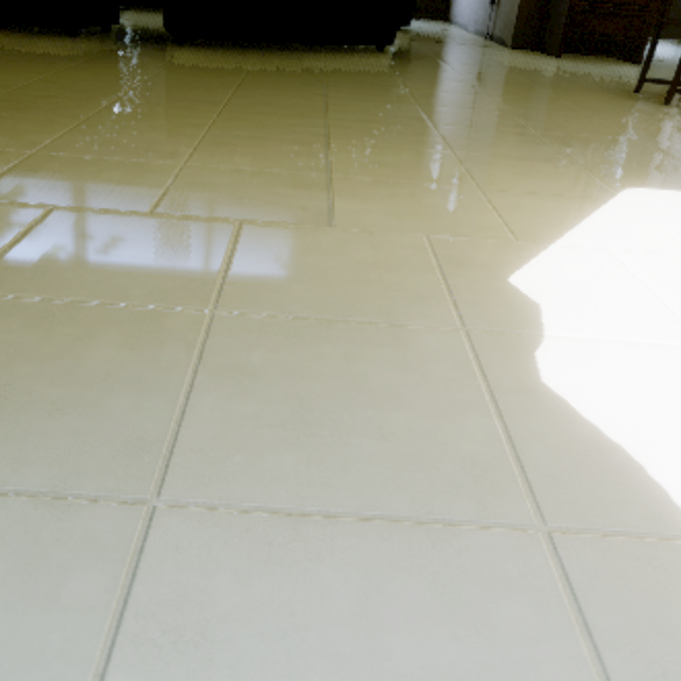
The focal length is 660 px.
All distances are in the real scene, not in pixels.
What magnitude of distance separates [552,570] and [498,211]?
1.39 metres

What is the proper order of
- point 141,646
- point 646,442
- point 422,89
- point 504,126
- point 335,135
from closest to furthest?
point 141,646
point 646,442
point 335,135
point 504,126
point 422,89

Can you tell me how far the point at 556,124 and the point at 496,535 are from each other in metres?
2.98

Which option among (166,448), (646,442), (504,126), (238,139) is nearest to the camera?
(166,448)

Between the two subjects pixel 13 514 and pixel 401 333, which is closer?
pixel 13 514

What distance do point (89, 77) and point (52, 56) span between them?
780 millimetres

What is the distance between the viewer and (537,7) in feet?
22.4

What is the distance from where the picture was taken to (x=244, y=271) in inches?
57.8

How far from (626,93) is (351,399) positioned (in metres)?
4.43

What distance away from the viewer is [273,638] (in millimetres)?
700

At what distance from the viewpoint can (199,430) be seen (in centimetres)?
97

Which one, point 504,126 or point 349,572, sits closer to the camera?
point 349,572

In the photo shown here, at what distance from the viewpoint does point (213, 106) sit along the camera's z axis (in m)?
3.04

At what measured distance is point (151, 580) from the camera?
0.74 m

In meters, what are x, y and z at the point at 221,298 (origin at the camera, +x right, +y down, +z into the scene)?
(-0.25, -0.09, 1.34)

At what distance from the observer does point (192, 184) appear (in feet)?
6.48

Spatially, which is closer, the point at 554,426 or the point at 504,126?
the point at 554,426

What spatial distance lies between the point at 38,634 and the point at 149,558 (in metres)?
0.14

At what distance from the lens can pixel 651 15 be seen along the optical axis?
631cm

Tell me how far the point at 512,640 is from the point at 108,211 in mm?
1429

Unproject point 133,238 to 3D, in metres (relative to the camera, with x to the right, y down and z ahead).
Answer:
(-0.51, -0.25, 1.57)

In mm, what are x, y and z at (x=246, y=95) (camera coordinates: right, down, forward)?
(-497, -1282, 3342)

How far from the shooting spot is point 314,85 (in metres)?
3.81
